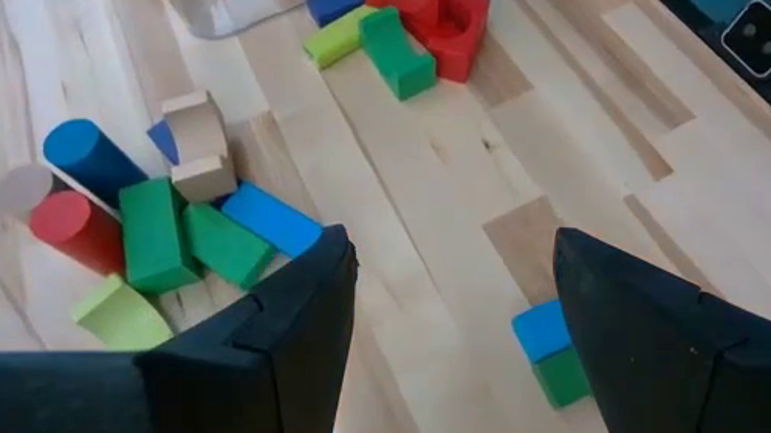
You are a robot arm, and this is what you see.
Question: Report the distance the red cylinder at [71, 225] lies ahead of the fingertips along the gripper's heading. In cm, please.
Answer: Roughly 13.1 centimetres

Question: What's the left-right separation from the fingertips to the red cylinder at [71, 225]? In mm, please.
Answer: 183 millimetres to the left

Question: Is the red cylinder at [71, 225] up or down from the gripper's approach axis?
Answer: Down

